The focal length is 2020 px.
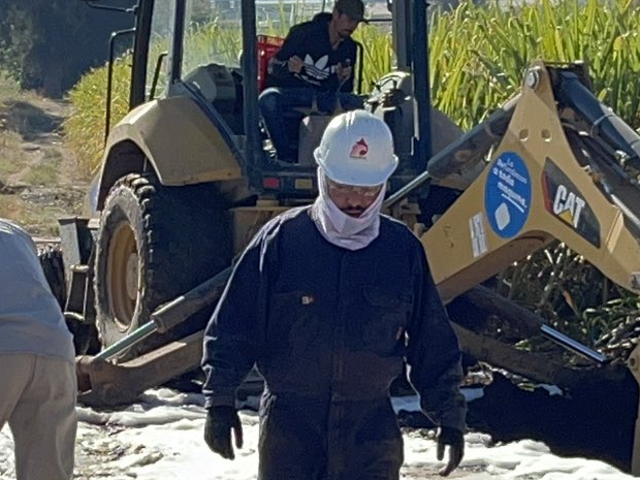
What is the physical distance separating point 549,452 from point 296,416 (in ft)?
12.5

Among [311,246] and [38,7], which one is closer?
[311,246]

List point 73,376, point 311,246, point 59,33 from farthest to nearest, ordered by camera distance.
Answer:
point 59,33, point 73,376, point 311,246

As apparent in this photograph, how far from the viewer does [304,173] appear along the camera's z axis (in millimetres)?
10357

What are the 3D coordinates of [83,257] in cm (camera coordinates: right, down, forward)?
(-140, 10, 1193)

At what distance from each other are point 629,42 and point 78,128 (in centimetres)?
2226

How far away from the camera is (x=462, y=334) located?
31.9 feet

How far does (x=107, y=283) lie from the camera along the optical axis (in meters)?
11.5

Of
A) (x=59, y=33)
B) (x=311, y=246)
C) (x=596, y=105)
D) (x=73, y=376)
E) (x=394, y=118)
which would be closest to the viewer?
(x=311, y=246)

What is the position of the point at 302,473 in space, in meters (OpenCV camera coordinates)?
(-0.05, 0.63, 5.47)

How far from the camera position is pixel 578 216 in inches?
335

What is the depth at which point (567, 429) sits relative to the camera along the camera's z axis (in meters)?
10.2

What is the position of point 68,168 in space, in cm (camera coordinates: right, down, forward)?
(-405, -115, 3245)

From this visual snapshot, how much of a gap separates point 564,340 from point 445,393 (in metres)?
4.28

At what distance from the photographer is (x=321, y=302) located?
17.9ft

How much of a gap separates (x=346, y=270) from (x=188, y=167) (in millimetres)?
5173

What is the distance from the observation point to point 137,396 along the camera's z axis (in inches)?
408

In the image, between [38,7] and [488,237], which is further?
[38,7]

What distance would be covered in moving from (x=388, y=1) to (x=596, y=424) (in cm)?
262

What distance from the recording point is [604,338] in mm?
11354

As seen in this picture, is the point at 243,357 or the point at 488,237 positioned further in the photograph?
the point at 488,237

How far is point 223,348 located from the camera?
5.52 meters

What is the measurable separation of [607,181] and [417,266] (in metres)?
2.96
